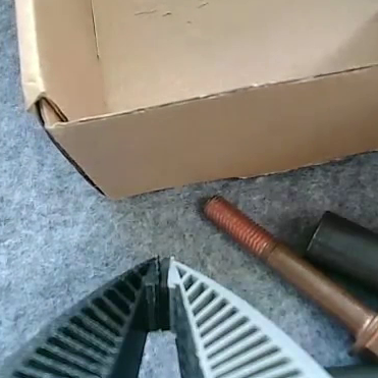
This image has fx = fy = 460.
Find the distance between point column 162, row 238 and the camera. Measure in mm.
159 mm.

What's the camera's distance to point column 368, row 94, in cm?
11.8 cm.

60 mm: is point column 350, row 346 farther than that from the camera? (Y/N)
Y.

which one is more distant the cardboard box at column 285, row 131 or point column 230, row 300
The cardboard box at column 285, row 131.

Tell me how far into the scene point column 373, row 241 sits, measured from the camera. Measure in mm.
138 mm.

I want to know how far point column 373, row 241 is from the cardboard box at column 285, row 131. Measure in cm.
4.2 cm.

